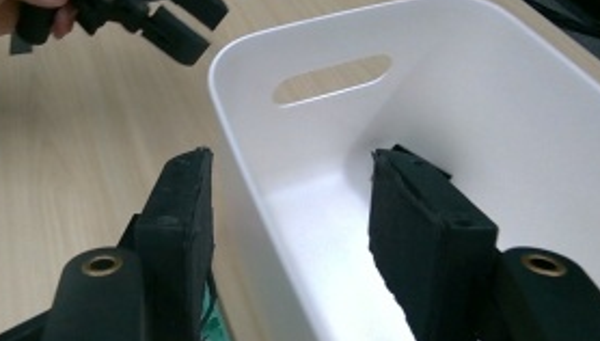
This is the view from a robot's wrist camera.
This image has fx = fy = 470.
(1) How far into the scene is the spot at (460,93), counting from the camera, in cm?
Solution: 31.3 centimeters
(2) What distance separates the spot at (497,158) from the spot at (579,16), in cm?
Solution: 165.7 centimeters
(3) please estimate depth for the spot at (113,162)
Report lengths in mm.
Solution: 362 millimeters
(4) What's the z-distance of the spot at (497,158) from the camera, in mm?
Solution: 314 millimeters
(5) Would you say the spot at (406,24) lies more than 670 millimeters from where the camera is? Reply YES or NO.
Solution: NO
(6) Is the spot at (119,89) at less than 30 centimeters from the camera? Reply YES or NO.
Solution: NO
